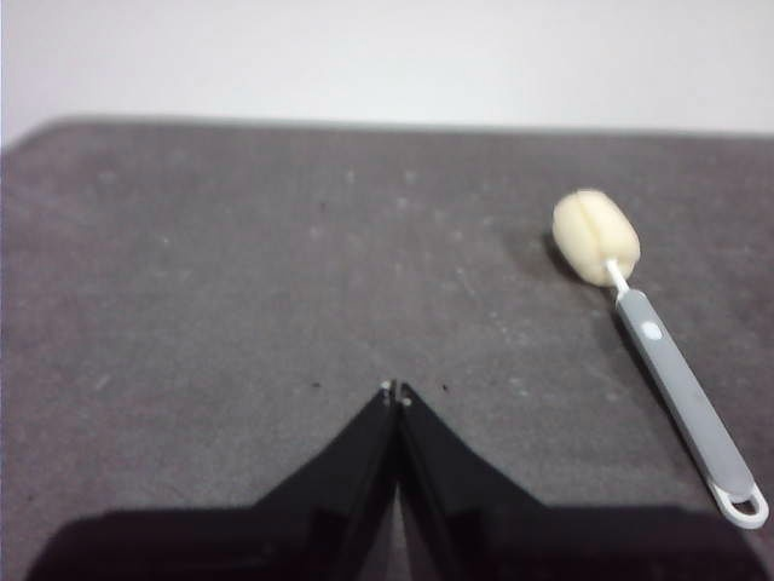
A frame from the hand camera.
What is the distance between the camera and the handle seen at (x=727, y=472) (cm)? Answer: 25.6 cm
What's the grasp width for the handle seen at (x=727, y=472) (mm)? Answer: 20 mm
